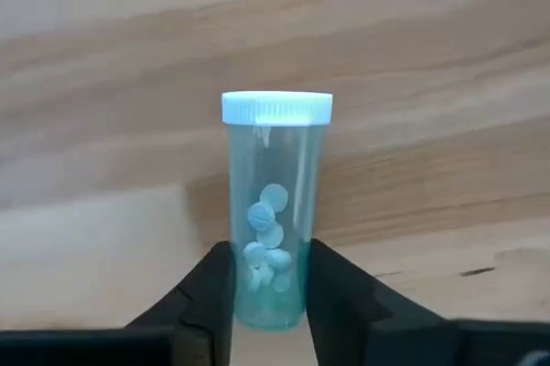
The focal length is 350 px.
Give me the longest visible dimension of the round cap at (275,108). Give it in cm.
approximately 2.7 centimetres

